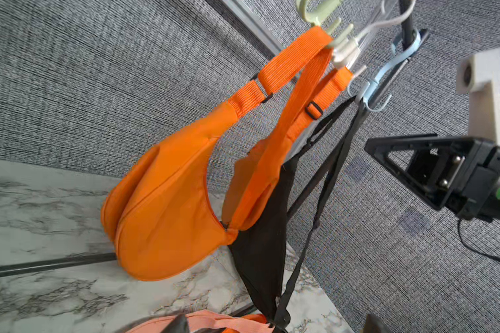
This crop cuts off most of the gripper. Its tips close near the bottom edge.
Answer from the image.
What's the approach distance from the fingertips to the light blue hook @ (409, 51)? Round it. Write numbers in words. thirty-six centimetres
How much should the hand move in the plane perpendicular to the gripper's axis to point right at the light blue hook @ (409, 51)? Round it. Write numbers in words. twenty-two centimetres to the right, twelve centimetres up
Does the bag @ (164, 229) lie left or right of the jaws? left
Ignoring left-right and up-down, how far ahead of the fingers along the approach axis is the bag @ (164, 229)? Round it. Write numbers in words. nineteen centimetres
